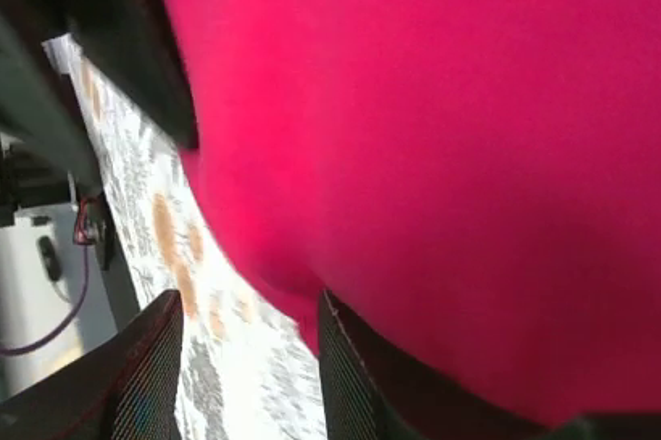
Along the approach direction, how far is the crimson cloth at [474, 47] past the fingertips, in mm? No need to be exact.
7 mm
How big is the sideways gap from the hand to the crimson cloth, and which way, in mm? No need to be exact.
Right: 37 mm
